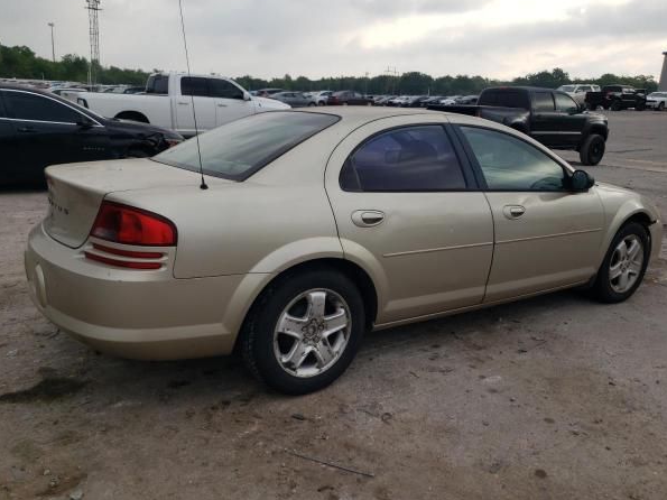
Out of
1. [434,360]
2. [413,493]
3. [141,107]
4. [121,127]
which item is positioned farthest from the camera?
[141,107]

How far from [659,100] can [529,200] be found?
50.8 meters

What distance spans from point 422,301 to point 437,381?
46cm

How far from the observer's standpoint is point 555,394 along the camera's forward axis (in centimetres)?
322

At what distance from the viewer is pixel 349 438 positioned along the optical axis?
2736 mm

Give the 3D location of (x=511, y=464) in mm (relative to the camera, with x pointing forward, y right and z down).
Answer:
(2595, 778, 937)

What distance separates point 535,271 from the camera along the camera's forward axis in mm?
3949

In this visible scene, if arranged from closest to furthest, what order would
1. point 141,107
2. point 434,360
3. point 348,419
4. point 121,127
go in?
point 348,419 → point 434,360 → point 121,127 → point 141,107

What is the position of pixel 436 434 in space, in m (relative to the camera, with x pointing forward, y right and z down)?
(2.80, 0.49, 0.87)

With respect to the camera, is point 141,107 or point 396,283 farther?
point 141,107

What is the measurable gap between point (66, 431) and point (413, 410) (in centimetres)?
164

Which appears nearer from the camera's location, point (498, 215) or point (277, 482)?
point (277, 482)

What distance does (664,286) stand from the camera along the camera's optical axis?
5.17m

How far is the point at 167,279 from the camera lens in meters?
2.60

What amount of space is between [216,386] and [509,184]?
219 centimetres

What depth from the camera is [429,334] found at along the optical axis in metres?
3.97

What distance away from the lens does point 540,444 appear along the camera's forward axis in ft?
9.02

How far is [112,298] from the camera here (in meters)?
2.56

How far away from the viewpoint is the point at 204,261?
8.70 ft

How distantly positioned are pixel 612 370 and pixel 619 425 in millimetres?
656

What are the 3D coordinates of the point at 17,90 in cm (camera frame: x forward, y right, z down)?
(787, -415, -210)

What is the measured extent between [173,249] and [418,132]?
66.1 inches

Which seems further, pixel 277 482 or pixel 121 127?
pixel 121 127
